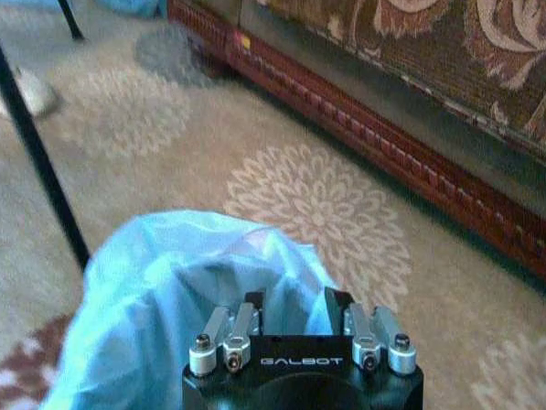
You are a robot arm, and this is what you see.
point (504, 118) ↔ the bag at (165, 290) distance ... 554 mm.
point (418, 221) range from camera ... 762 mm.
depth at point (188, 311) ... 231 mm.
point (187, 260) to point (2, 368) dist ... 384 mm.
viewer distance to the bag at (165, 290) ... 226 mm.
